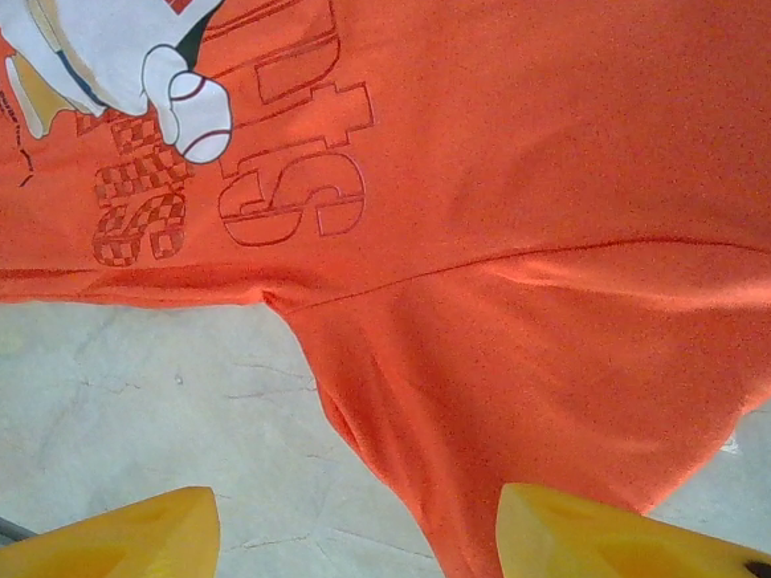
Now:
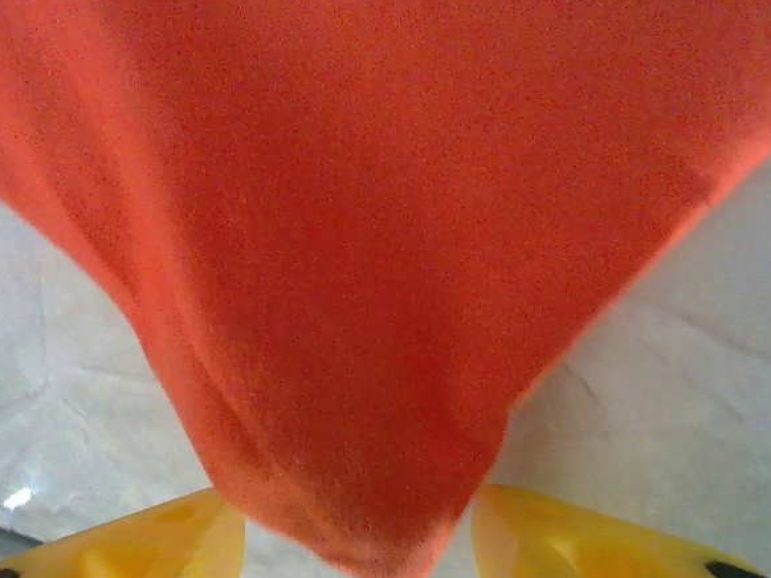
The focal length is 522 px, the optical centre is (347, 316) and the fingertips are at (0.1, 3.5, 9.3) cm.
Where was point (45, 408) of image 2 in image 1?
[301, 548]
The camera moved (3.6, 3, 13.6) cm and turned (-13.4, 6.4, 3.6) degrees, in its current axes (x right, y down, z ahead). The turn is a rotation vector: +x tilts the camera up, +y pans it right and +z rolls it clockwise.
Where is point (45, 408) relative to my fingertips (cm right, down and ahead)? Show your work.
Same point in image 1: (301, 548)
Lens distortion: small
Without the rotation = (301, 548) rotated by (13.4, -6.4, -3.6) degrees = (257, 419)
Disparity in x = 257 − 45 = 212 px
Pixels from centre = 257 − 347 = -90 px
Depth = (focal length × move right − pixels from centre × move ahead) / disparity = (522 × 3.6 − (-90) × 13.6) / 212 = (1879.2 − (-1224)) / 212 = 3103.2 / 212 = 14.6 cm
Right of the camera = (x − centre x) × depth / focal length = (45 − 347) × 14.6 / 522 = -8.4 cm
Down from the camera = (y − centre y) × depth / focal length = (408 − 316) × 14.6 / 522 = 2.6 cm
Offset = (right, down, depth) − fingertips = (-8.4, 2.6, 14.6) − (0.1, 3.5, 9.3) = (-8.5, -0.9, 5.3) cm
Between the fingers? no
